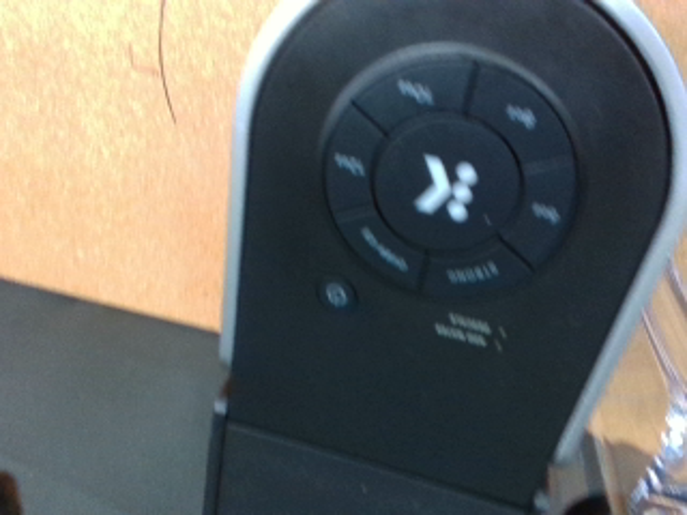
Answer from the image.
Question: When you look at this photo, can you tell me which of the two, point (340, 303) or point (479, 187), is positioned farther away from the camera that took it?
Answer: point (340, 303)

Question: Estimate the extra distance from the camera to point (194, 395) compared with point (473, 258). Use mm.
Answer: 368

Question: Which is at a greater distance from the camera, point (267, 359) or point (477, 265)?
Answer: point (267, 359)

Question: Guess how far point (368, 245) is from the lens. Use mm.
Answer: 186

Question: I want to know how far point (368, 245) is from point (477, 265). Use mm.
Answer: 31

